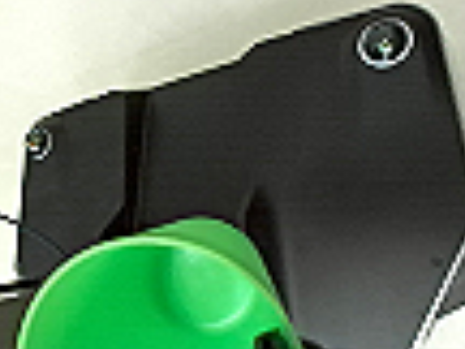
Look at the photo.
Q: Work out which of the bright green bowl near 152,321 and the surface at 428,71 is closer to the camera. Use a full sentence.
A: In the comparison between the bright green bowl near 152,321 and the surface at 428,71, the closer to the camera is the bright green bowl near 152,321.
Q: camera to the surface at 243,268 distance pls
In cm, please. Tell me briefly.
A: The surface at 243,268 sits 13.4 centimetres from the camera.
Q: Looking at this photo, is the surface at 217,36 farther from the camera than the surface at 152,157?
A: yes
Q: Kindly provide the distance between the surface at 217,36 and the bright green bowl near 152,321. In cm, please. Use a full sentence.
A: The bright green bowl near 152,321 lies at a distance from the surface at 217,36 of about 76.9 centimetres.
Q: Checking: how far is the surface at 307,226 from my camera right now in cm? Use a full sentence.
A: Along the camera's viewing axis, the surface at 307,226 is 41.8 centimetres out.
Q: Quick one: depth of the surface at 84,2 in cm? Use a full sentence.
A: The estimated depth of the surface at 84,2 from the camera is 103.4 centimetres.
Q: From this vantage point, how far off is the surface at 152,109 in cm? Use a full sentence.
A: From where the picture was taken, the surface at 152,109 is about 61.9 centimetres away.
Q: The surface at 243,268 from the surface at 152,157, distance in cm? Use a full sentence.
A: From the surface at 243,268 to the surface at 152,157 it is 47.7 centimetres.
